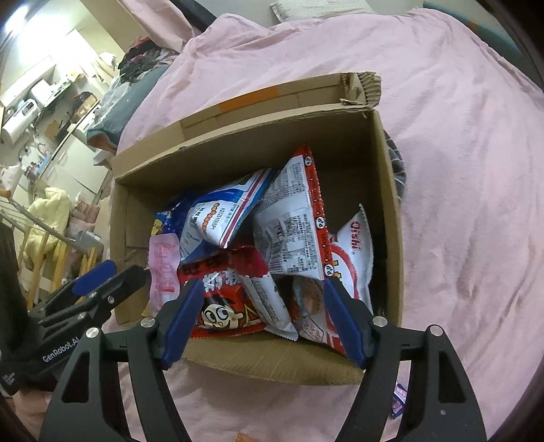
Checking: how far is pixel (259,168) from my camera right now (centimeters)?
about 21.0 cm
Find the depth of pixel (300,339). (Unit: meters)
about 0.177 m
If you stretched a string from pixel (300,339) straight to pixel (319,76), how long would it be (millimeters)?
about 330 mm
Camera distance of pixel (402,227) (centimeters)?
about 20.2 cm
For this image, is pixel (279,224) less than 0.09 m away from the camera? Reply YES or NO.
NO
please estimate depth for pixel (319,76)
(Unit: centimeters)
about 23.6 cm
